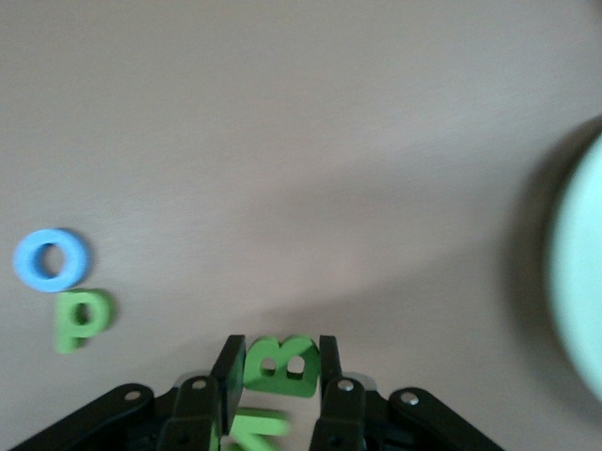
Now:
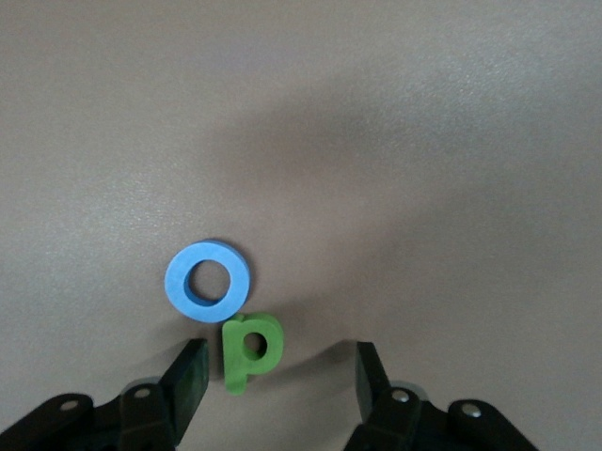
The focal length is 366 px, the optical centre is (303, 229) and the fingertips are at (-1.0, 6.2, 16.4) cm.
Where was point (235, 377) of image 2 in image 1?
[63, 339]
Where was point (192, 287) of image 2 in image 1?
[39, 264]
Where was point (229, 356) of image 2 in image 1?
[58, 321]
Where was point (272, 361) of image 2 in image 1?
[94, 328]
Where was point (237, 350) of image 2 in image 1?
[64, 317]
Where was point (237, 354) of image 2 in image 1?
[64, 320]
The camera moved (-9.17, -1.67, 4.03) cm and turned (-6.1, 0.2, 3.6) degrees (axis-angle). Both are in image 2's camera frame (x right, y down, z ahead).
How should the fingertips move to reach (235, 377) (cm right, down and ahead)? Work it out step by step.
Same point in image 1: (63, 339)
Lens distortion: small
Corrected for the turn = (63, 339) rotated by (6.1, -0.2, -3.6) degrees = (74, 312)
Parallax in x = 74 - 235 = -161 px
Pixels from centre = 74 - 303 = -229 px
Depth = (focal length × move right - pixels from centre × move ahead) / parallax = (366 × (-9.17) - (-229) × 4.03) / (-161) = (-3356.22 - (-922.87)) / (-161) = -2433.35 / (-161) = 15.1 cm
Right of the camera = (x - centre x) × depth / focal length = (235 - 303) × 15.1 / 366 = -2.8 cm
Down from the camera = (y - centre y) × depth / focal length = (377 - 229) × 15.1 / 366 = 6.1 cm
Offset = (right, down, depth) - fingertips = (-2.8, 6.1, 15.1) - (-1.0, 6.2, 16.4) = (-1.8, -0.1, -1.3) cm
Between the fingers? yes
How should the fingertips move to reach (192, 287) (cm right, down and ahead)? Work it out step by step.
Same point in image 1: (39, 264)
Lens distortion: small
Corrected for the turn = (39, 264) rotated by (6.1, -0.2, -3.6) degrees = (40, 241)
Parallax in x = 40 - 192 = -152 px
Pixels from centre = 40 - 303 = -263 px
Depth = (focal length × move right - pixels from centre × move ahead) / parallax = (366 × (-9.17) - (-263) × 4.03) / (-152) = (-3356.22 - (-1059.89)) / (-152) = -2296.33 / (-152) = 15.1 cm
Right of the camera = (x - centre x) × depth / focal length = (192 - 303) × 15.1 / 366 = -4.6 cm
Down from the camera = (y - centre y) × depth / focal length = (287 - 229) × 15.1 / 366 = 2.4 cm
Offset = (right, down, depth) - fingertips = (-4.6, 2.4, 15.1) - (-1.0, 6.2, 16.4) = (-3.6, -3.8, -1.3) cm
Between the fingers? no
